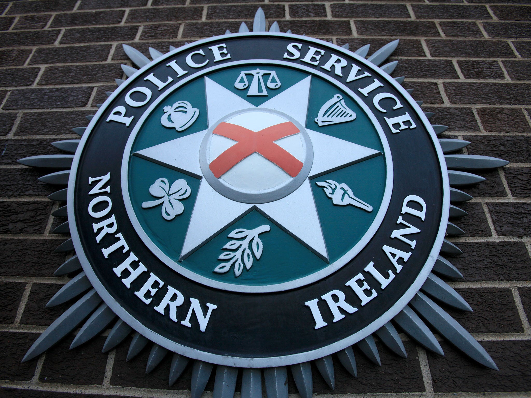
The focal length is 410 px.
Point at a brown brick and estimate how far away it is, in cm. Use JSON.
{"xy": [48, 97], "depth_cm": 106.6}
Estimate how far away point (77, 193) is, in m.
0.858
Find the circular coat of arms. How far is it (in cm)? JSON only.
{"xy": [259, 199], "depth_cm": 81.1}
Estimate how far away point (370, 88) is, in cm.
93.8
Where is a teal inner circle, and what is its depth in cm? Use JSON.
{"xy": [274, 241], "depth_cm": 78.6}
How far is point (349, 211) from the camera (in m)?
0.810
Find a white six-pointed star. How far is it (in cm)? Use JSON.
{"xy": [276, 210], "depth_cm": 80.4}
